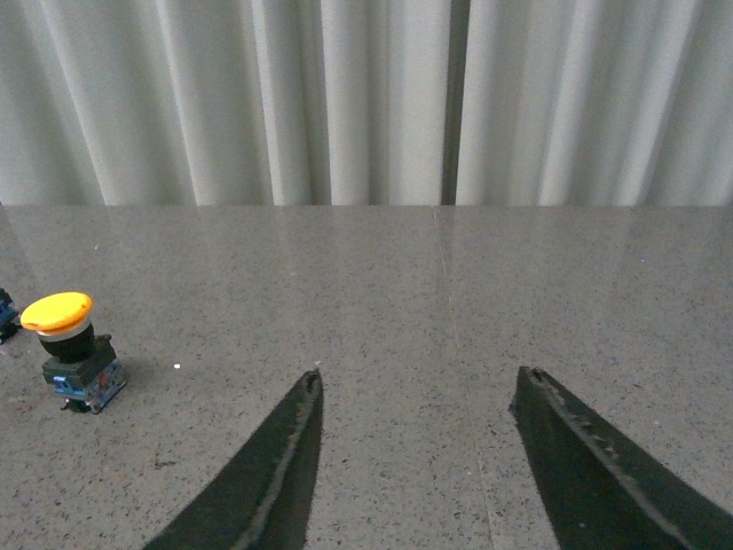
1. Is the yellow cap at [57, 314] positioned to the left or right of the gripper in this frame? Tell me briefly.
From what I can see, left.
2. Where along the depth axis is the yellow cap at [57, 314], counting from the camera? Tell me briefly.
About 27.4 centimetres from the camera.
